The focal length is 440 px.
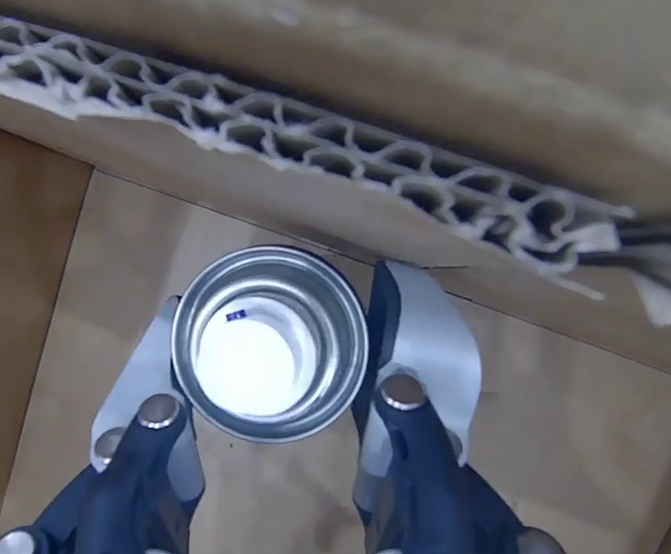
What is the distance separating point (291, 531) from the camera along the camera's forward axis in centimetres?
19.9

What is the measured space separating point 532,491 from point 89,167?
0.241 m

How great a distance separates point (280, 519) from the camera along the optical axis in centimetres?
19.9

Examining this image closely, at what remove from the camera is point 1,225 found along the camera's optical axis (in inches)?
5.86

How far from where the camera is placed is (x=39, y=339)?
18.8 cm

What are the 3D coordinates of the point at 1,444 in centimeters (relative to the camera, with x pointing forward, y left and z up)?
(18.3, 15.6, -7.9)

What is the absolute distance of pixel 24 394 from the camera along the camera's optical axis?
0.620 ft

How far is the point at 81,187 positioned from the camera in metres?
0.187

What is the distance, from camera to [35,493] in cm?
19.5

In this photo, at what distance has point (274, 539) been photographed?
0.199 meters

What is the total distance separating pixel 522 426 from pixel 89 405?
0.639ft

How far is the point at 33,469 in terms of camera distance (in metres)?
0.194

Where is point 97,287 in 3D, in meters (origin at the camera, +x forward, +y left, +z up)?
(0.193, 0.113, -0.008)

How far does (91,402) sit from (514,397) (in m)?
0.190

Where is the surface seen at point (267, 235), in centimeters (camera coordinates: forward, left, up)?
(19.1, 3.2, 1.5)
